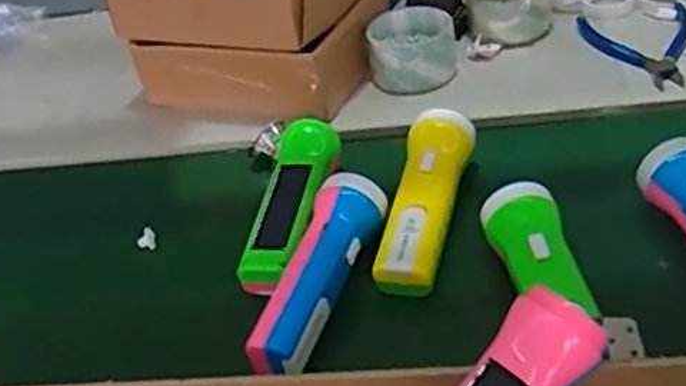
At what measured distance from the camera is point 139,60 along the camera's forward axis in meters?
0.832

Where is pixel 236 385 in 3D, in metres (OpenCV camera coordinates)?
(-0.062, 0.111, 0.488)

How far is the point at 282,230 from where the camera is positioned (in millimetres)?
630

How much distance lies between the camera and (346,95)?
0.792 m

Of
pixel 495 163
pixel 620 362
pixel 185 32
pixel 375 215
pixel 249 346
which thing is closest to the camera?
pixel 620 362

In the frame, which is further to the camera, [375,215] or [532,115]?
[532,115]

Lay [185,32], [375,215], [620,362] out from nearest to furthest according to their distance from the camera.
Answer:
1. [620,362]
2. [375,215]
3. [185,32]

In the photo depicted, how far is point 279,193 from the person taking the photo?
65.5 centimetres

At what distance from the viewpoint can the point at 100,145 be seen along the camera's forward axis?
824 mm

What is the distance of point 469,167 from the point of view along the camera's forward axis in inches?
26.82

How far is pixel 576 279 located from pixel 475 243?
106mm

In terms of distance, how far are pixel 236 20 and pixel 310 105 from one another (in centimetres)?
10.7

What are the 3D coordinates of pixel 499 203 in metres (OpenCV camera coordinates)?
(0.110, 0.008, 0.584)

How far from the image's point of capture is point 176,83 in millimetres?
832

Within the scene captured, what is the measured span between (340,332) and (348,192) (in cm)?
10.2

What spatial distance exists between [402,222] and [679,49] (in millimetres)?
350

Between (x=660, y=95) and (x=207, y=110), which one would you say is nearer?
(x=660, y=95)

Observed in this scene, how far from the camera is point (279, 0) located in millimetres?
704

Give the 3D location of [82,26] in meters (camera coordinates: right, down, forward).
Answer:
(-0.324, -0.207, 1.039)

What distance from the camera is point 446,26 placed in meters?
0.777

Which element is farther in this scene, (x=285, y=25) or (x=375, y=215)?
(x=285, y=25)

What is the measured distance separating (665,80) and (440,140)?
22.6cm

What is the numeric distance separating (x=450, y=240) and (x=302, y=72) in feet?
0.744
